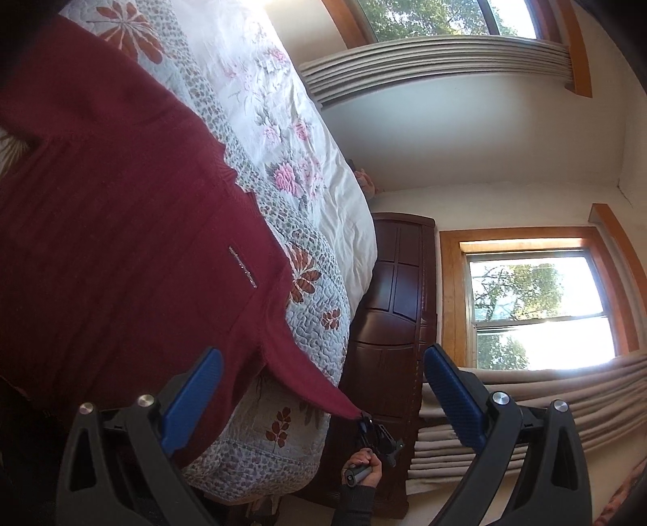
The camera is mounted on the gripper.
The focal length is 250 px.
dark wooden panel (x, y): <392, 308>
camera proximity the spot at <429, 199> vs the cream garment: Not in the image.
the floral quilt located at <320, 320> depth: 65 centimetres.
